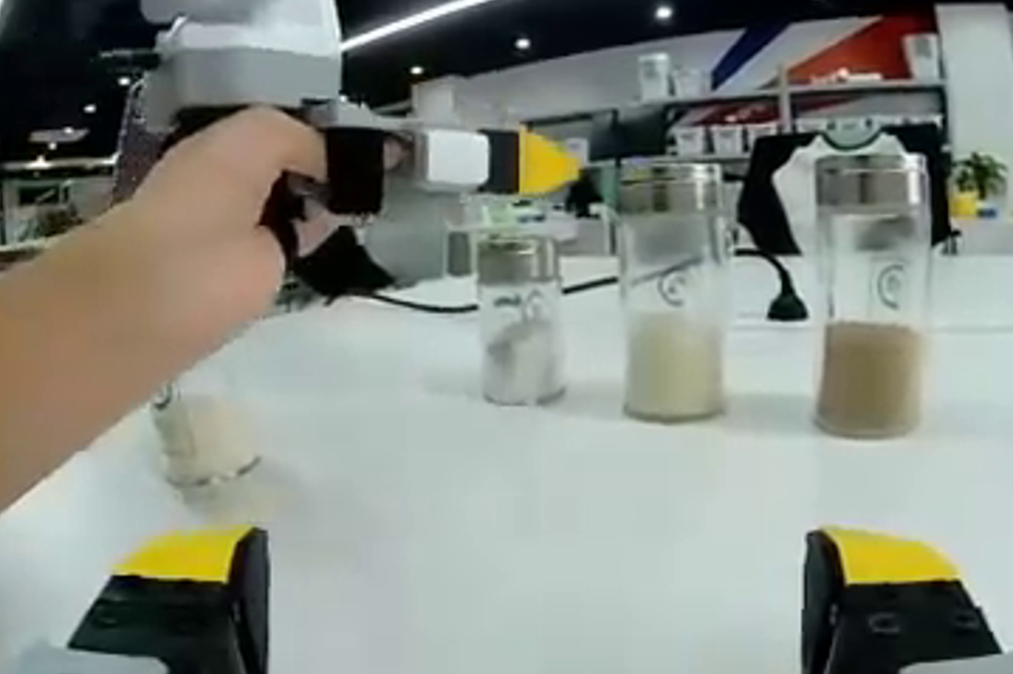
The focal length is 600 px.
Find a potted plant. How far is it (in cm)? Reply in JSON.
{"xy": [977, 173], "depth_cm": 234.1}
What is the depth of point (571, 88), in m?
5.502
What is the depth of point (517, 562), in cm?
16.6
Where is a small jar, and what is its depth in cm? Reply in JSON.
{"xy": [670, 201], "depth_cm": 26.1}
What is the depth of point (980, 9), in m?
3.576
